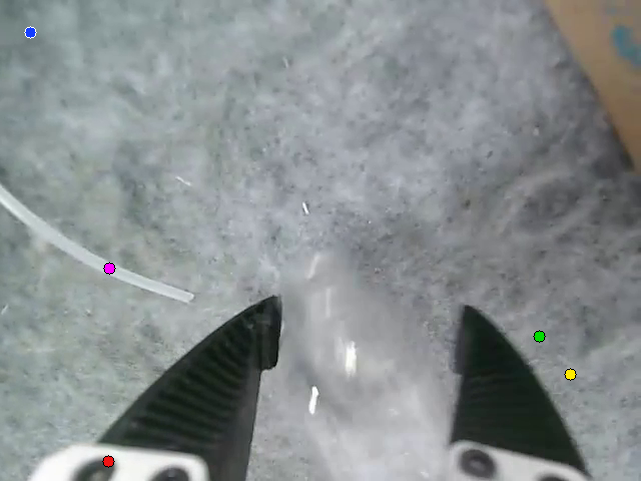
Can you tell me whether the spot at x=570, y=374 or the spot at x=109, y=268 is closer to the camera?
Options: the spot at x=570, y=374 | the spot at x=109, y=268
the spot at x=109, y=268

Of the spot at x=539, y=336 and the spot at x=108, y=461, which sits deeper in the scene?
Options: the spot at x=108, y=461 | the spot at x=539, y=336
the spot at x=539, y=336

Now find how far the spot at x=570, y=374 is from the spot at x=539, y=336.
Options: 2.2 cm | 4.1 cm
2.2 cm

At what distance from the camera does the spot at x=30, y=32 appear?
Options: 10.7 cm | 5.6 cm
10.7 cm

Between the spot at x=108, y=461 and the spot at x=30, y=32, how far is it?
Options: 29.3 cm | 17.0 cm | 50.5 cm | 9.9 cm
9.9 cm

